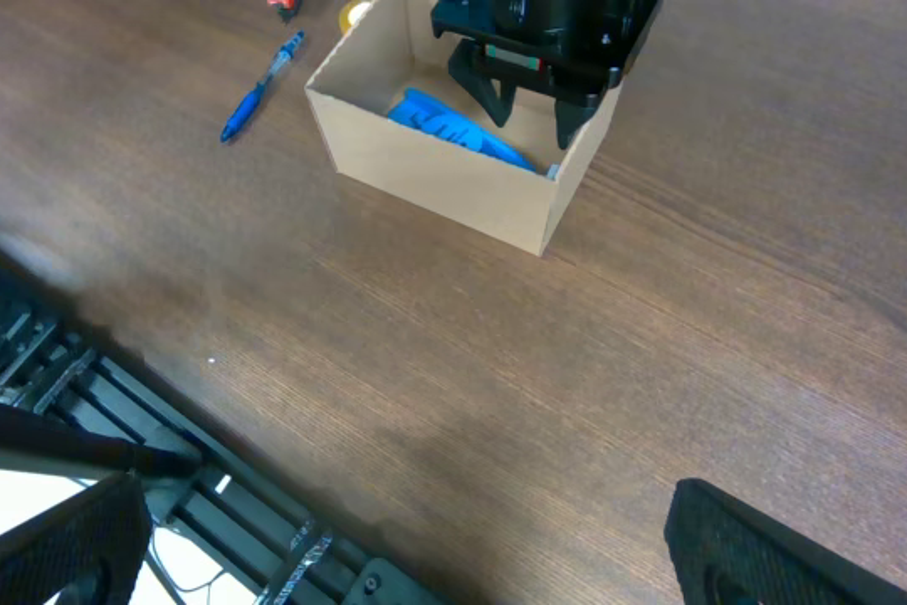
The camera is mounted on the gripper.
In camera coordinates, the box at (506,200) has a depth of 0.381 meters.
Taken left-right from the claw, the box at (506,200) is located 0.065 meters right.
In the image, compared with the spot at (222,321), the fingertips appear lower.
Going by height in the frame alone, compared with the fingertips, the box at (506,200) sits higher.
